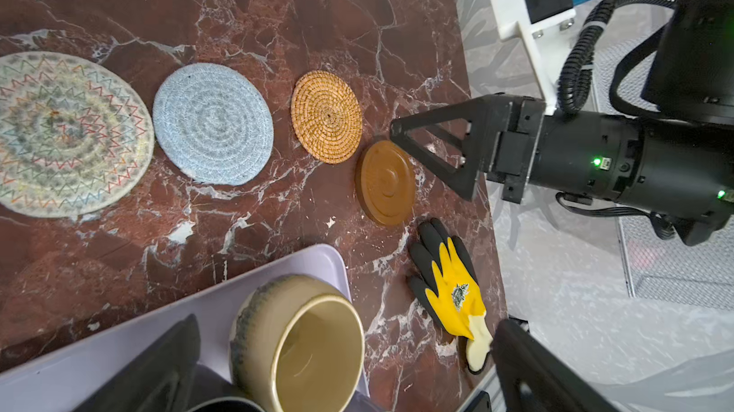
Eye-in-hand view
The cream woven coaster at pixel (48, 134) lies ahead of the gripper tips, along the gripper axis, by 5 inches.
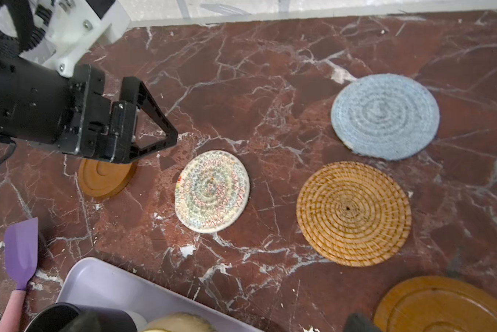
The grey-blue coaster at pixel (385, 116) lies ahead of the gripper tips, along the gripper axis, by 9 inches.
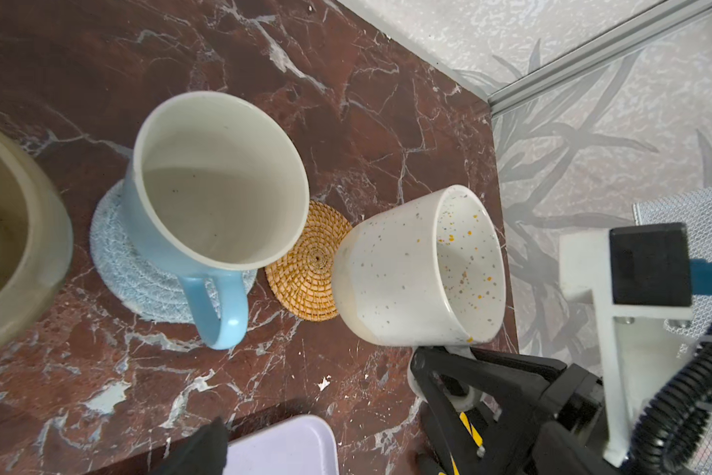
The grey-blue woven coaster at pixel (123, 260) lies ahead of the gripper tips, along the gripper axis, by 5 inches.
